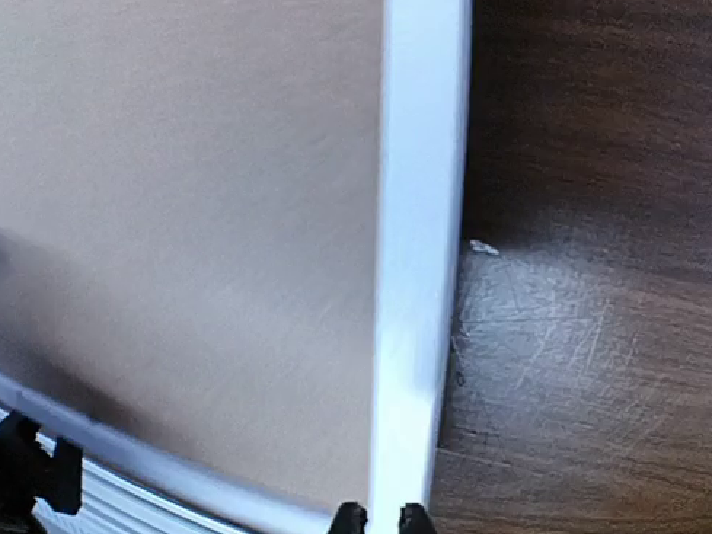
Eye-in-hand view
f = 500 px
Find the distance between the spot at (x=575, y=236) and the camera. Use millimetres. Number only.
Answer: 133
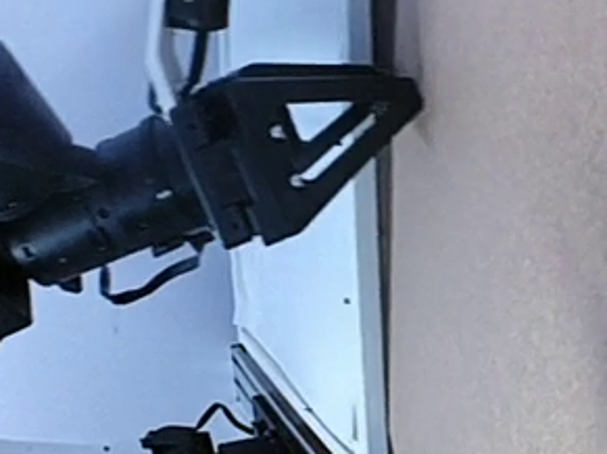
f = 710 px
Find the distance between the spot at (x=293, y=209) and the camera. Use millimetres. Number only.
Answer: 289
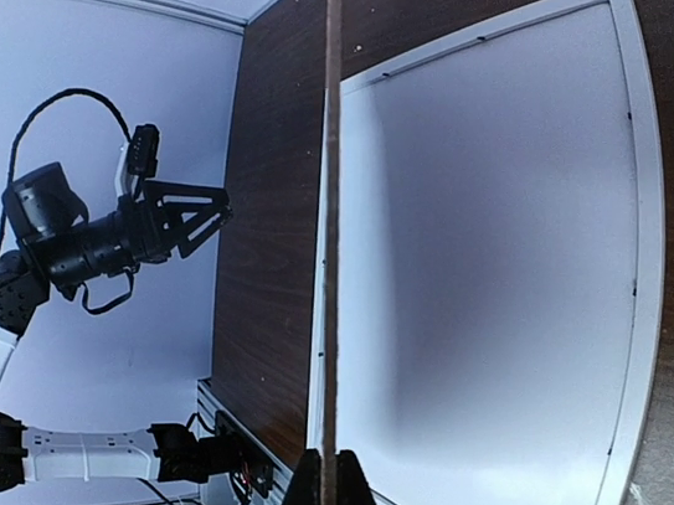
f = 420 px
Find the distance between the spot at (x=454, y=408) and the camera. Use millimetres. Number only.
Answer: 314
